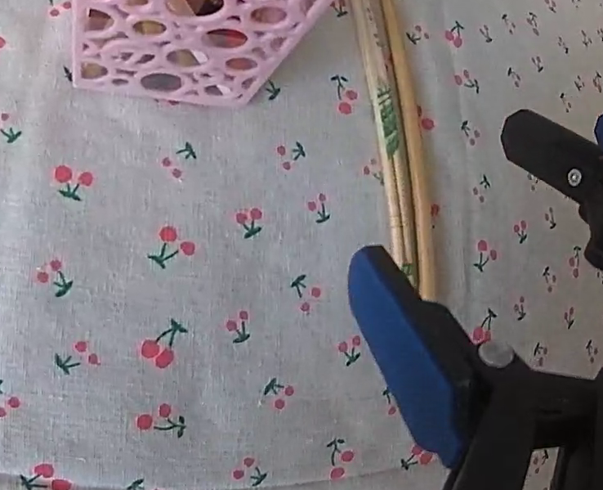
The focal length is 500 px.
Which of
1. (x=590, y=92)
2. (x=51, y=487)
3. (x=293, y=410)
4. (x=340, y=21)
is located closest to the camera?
(x=51, y=487)

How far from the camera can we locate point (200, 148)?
0.599ft

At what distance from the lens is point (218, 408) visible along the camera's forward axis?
17.5 centimetres

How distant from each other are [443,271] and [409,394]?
0.458 ft

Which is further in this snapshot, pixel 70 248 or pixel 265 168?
pixel 265 168

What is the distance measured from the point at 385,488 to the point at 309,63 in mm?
188

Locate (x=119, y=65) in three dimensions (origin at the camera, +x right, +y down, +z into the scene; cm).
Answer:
(-6.0, -5.9, 15.1)

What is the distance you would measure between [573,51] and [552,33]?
24mm

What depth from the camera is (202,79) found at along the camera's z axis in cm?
16.4

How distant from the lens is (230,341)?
7.08 inches

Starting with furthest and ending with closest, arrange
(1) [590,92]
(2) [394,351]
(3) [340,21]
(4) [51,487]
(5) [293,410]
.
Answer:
(1) [590,92]
(3) [340,21]
(5) [293,410]
(4) [51,487]
(2) [394,351]

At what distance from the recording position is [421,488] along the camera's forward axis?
0.208 metres

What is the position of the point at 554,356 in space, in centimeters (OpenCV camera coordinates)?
(14.3, 6.8, 25.2)

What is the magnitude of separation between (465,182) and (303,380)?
0.120 m

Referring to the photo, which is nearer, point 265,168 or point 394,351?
point 394,351

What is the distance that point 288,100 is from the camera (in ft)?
0.659

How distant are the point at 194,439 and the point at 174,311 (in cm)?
4.9

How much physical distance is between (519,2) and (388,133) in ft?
0.550

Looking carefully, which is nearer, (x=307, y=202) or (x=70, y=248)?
(x=70, y=248)

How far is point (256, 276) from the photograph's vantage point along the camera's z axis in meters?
0.187

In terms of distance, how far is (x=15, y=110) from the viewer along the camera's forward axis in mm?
154

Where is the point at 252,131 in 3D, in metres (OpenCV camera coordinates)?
(-0.019, -0.044, 0.193)

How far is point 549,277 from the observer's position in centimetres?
25.7
